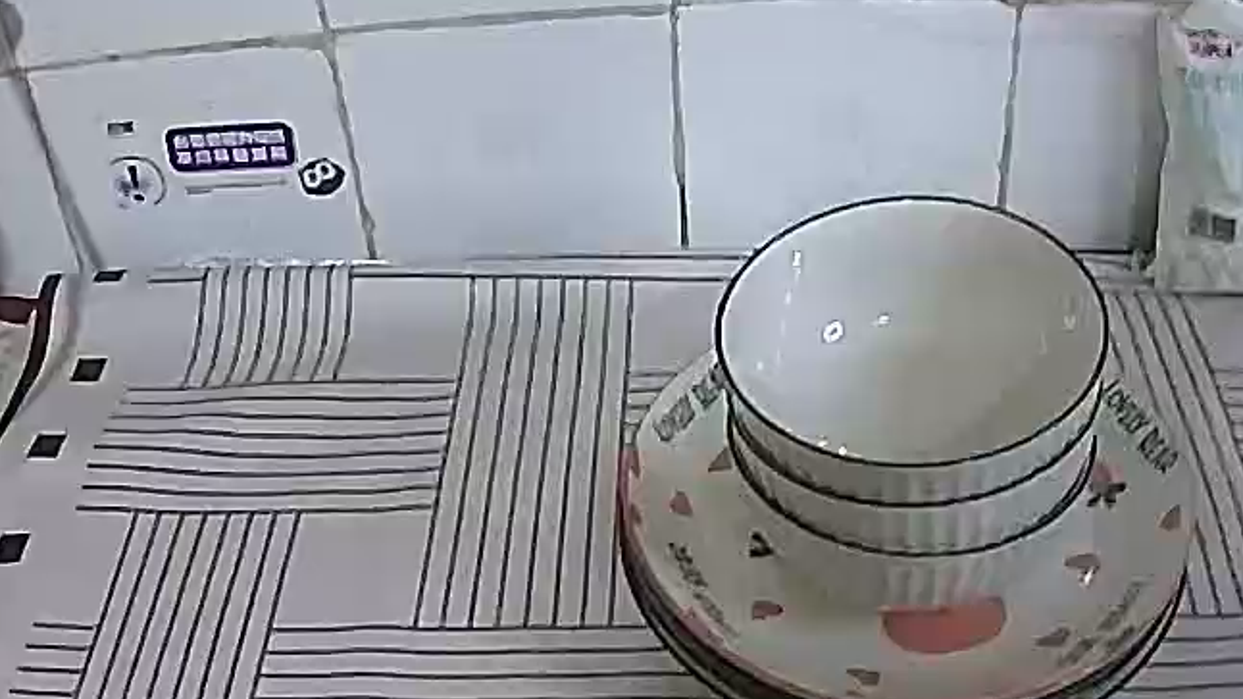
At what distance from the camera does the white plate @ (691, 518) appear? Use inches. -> 20.2 inches
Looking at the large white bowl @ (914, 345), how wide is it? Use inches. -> 4.7 inches
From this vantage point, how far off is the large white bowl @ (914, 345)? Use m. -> 0.457 metres
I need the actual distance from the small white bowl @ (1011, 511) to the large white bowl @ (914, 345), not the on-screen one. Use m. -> 0.075 metres
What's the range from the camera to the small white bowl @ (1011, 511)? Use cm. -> 41.0 centimetres
